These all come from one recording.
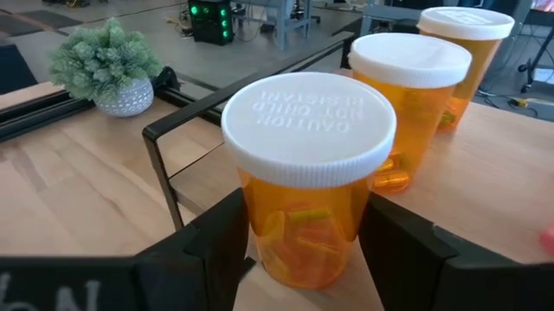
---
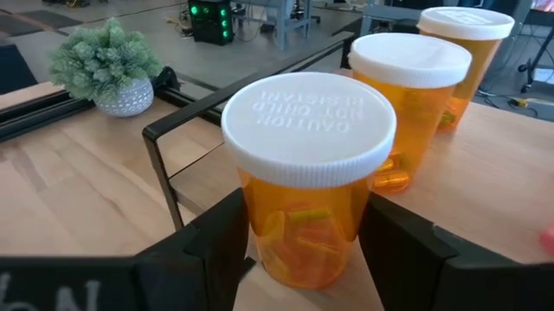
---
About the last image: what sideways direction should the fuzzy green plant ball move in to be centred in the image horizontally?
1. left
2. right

2

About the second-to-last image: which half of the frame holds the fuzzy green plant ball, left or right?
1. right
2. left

2

